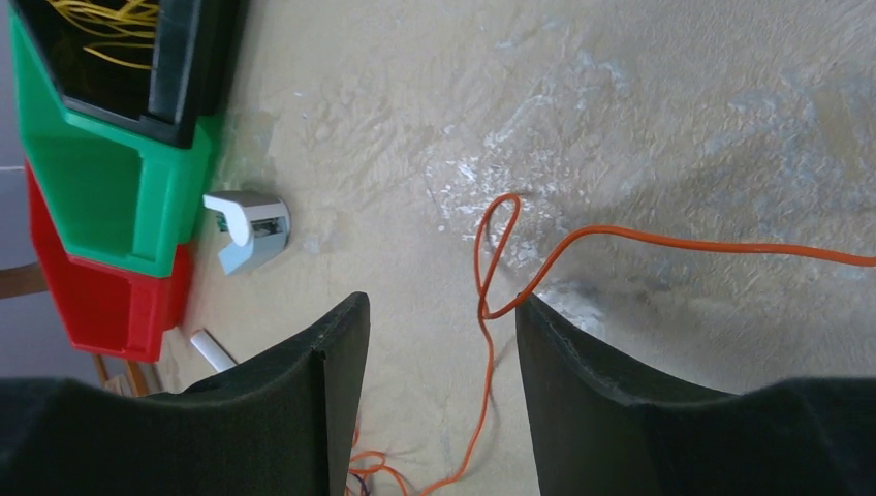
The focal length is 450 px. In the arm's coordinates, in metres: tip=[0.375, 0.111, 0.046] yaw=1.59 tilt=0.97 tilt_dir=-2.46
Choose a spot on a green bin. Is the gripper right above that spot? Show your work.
Green bin: at (123, 183)
Where the gripper would land: (504, 281)
Offset right in the picture ≈ -0.368 m
Offset up in the picture ≈ 0.033 m
Picture right, in the arm's axes = (cos(yaw), sin(yaw)) = (cos(1.59), sin(1.59)) = (-0.019, 1.000)
Picture up, in the arm's axes = (-sin(yaw), cos(yaw)) = (-1.000, -0.019)
Move = offset right * picture right + offset up * picture up = -0.368 * (-0.019, 1.000) + 0.033 * (-1.000, -0.019) = (-0.026, -0.369) m
New position = tip + move = (0.375, 0.111) + (-0.026, -0.369) = (0.349, -0.258) m
Length of the move = sqrt((-0.026)^2 + (-0.369)^2) = 0.370 m
Lined up (within 0.02 m)? 0.370 >= 0.02, so no
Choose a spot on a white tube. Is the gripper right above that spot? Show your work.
White tube: at (205, 343)
Where the gripper would land: (504, 281)
Offset right in the picture ≈ -0.293 m
Offset up in the picture ≈ -0.100 m
Picture right, in the arm's axes = (cos(yaw), sin(yaw)) = (cos(1.59), sin(1.59)) = (-0.019, 1.000)
Picture up, in the arm's axes = (-sin(yaw), cos(yaw)) = (-1.000, -0.019)
Move = offset right * picture right + offset up * picture up = -0.293 * (-0.019, 1.000) + (-0.100) * (-1.000, -0.019) = (0.106, -0.291) m
New position = tip + move = (0.375, 0.111) + (0.106, -0.291) = (0.481, -0.180) m
Length of the move = sqrt(0.106^2 + (-0.291)^2) = 0.310 m
Lined up (within 0.02 m)? 0.310 >= 0.02, so no
